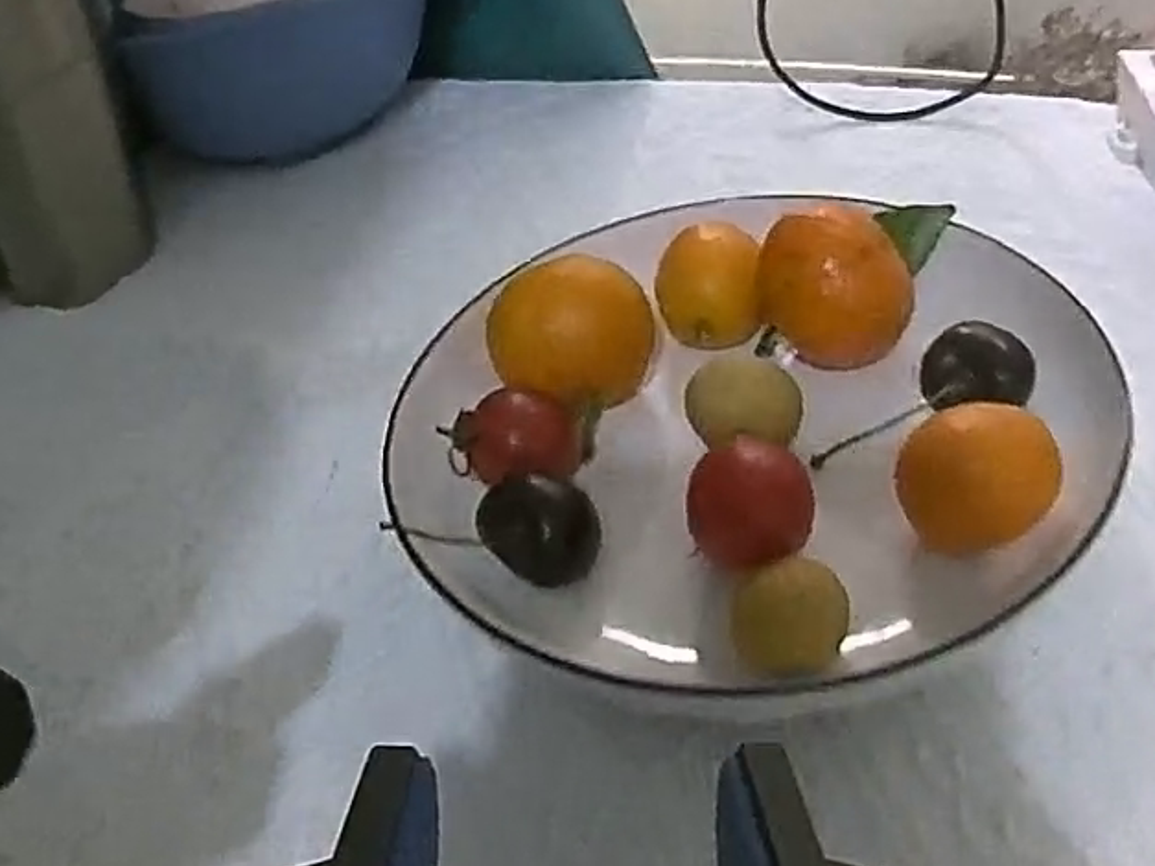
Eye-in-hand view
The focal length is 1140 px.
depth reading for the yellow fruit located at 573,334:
281 millimeters
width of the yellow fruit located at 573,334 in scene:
43 millimeters
